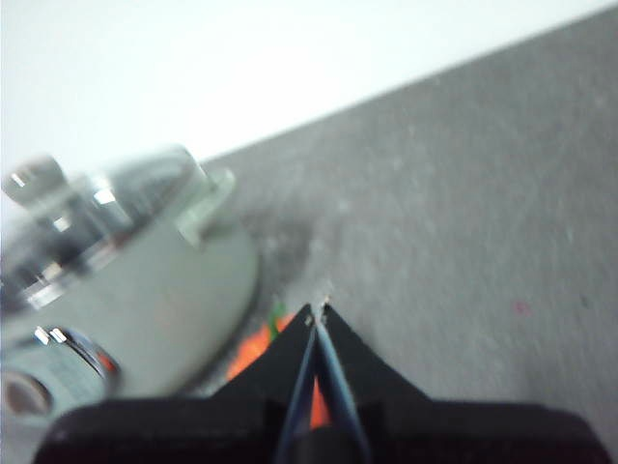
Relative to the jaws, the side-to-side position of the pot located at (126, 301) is 13.0 cm left.
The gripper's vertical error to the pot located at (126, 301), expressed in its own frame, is 8.1 cm down.
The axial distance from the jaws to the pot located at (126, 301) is 14.7 cm.
